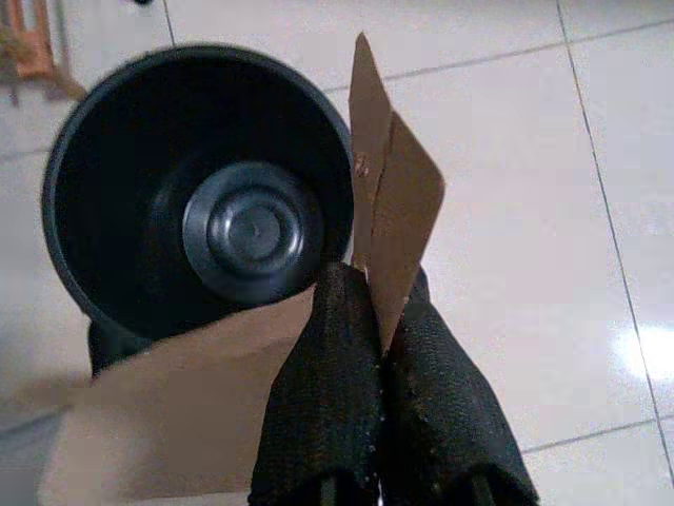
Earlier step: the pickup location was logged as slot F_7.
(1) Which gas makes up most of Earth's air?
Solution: Nitrogen
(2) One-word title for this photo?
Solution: Disposal
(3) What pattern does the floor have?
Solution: It has thin dark lines between large pale tiles.
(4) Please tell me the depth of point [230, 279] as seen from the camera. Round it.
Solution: 55 centimeters
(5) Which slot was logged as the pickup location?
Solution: Slot F_7
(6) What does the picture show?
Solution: A gripper with dark, textured fingers holds a piece of brown cardboard beside an open black bin on a pale tiled floor.
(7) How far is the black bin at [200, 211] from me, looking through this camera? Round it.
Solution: 54 centimeters
